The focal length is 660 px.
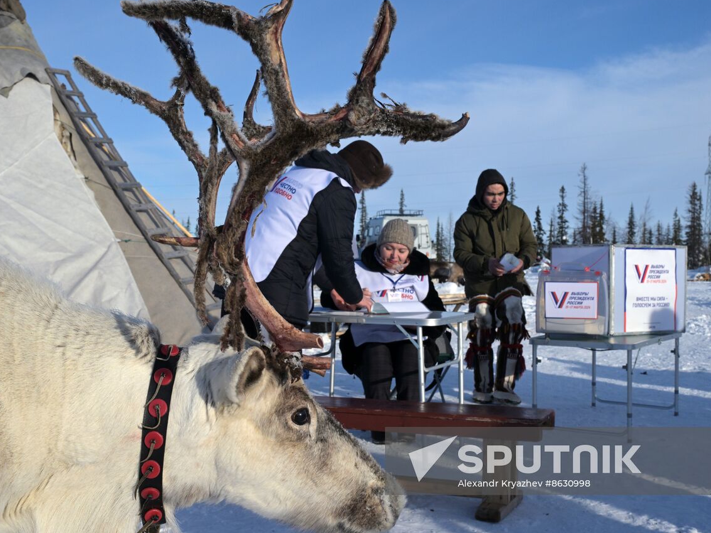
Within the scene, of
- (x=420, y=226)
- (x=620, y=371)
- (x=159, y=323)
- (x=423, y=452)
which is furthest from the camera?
(x=420, y=226)

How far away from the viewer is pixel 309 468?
2.17m

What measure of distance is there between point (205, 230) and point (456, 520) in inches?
102

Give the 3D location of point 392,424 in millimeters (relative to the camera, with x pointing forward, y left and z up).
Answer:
(4084, -232, -984)

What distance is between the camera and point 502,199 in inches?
242

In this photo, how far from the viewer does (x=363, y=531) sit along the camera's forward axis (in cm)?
222

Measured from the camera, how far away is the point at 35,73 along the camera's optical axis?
8071 millimetres

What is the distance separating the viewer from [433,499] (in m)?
4.31

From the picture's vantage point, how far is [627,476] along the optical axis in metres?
4.55

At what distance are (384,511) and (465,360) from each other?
172 inches

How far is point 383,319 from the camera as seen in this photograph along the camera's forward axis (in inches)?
191

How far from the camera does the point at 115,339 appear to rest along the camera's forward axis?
211 centimetres

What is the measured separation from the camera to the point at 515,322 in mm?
5846

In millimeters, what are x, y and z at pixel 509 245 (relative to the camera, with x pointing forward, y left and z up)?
(6132, -1435, 194)

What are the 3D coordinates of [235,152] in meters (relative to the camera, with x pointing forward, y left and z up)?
(2.13, 0.39, 0.37)

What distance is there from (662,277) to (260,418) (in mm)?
4886

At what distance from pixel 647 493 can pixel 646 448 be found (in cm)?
97

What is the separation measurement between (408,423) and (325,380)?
448 centimetres

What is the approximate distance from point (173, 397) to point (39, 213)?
617 cm

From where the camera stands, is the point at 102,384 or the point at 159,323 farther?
the point at 159,323

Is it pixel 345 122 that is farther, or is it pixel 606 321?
pixel 606 321

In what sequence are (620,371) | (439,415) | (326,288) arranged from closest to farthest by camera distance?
(439,415)
(326,288)
(620,371)

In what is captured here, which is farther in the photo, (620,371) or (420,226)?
(420,226)
